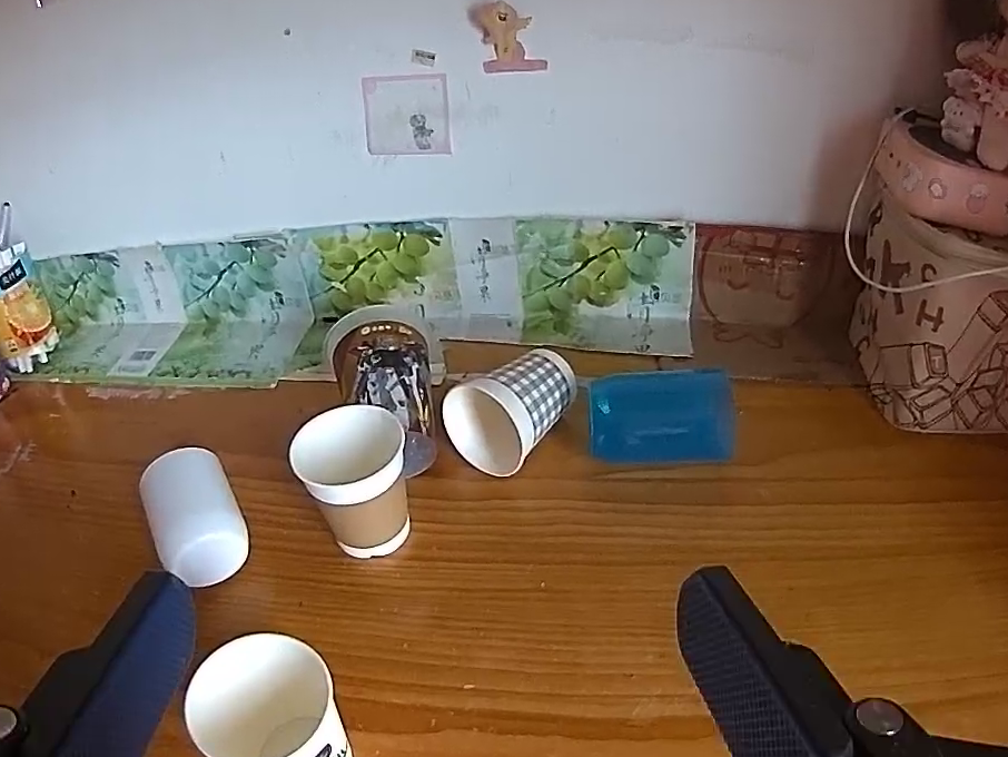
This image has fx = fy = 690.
Along its longest axis, how long is the printed cup at x=498, y=413?
[A] 1 inch
[B] 2 inches
[C] 4 inches
=> [C] 4 inches
Along the viewing direction, how far away is the white paper cup at x=190, y=509?
[A] 7 inches
[B] 11 inches
[C] 17 inches
=> [C] 17 inches
Determine whether the printed cup at x=498, y=413 is narrower than 1 inch.
[A] Yes
[B] No
=> [B] No
What's the camera depth reading for the printed cup at x=498, y=413?
[A] 10 inches
[B] 18 inches
=> [B] 18 inches
